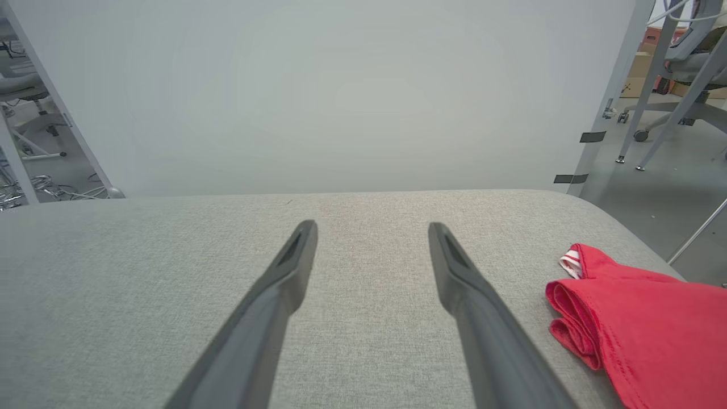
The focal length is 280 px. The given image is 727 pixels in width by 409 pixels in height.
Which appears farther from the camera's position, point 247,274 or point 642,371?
point 247,274

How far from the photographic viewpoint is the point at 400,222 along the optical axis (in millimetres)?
360

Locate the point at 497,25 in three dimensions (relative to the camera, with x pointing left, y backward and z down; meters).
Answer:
(-0.223, -0.453, -0.296)

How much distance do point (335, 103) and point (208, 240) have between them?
0.36 metres

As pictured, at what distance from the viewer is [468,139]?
1.883ft

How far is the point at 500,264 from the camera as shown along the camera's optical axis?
0.949ft

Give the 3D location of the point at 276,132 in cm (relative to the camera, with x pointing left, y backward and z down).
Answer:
(19.0, -61.5, -15.7)

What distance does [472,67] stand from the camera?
0.50m

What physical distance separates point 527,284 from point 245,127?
0.60 metres

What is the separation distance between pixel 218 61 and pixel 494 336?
65.2 centimetres

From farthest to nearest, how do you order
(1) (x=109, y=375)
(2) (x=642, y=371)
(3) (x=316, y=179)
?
1. (3) (x=316, y=179)
2. (1) (x=109, y=375)
3. (2) (x=642, y=371)

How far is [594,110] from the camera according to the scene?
510 millimetres

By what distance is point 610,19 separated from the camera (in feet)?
1.40

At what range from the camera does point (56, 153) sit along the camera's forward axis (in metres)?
1.92

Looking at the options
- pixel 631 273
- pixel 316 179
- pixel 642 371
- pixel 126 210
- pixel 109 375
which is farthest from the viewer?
pixel 316 179

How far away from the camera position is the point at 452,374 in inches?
7.83

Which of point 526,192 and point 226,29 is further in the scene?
point 226,29

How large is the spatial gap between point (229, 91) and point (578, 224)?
65.2 cm

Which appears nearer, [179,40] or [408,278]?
[408,278]

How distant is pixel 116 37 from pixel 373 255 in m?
0.69

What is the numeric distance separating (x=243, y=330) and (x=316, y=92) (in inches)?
21.86

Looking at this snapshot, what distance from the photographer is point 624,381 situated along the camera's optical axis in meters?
0.17

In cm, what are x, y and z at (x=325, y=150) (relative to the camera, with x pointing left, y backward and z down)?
(8.3, -62.7, -11.9)
